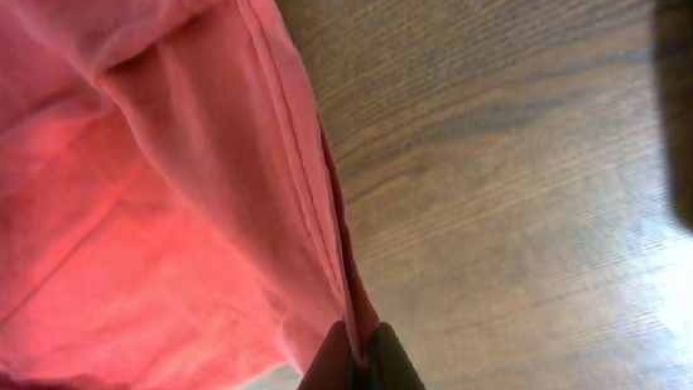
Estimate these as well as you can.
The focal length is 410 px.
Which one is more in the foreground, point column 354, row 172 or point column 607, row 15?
Point column 607, row 15.
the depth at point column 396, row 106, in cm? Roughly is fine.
~17 centimeters.
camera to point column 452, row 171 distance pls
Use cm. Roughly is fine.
~17 centimeters.
